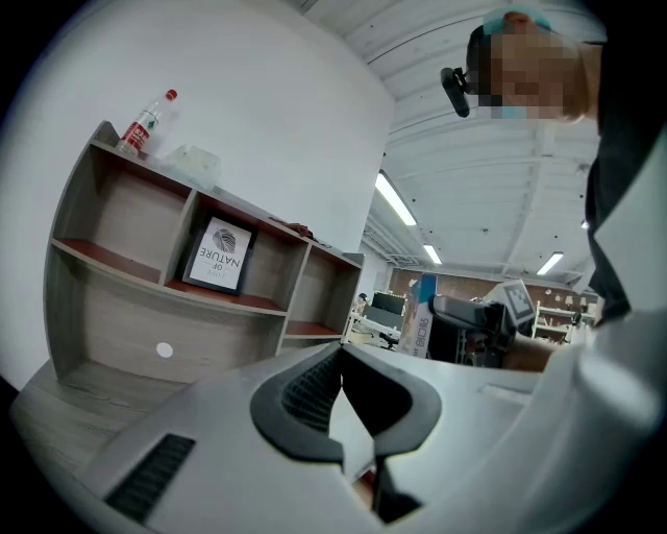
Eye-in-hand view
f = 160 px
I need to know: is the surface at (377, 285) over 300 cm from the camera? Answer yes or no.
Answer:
Yes.
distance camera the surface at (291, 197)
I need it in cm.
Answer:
Around 52.5 cm.
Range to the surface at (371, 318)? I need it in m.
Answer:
It's 2.775 m away.
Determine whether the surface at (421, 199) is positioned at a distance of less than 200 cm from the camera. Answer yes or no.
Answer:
No.
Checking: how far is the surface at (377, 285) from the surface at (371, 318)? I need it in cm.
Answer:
It's about 251.2 cm.
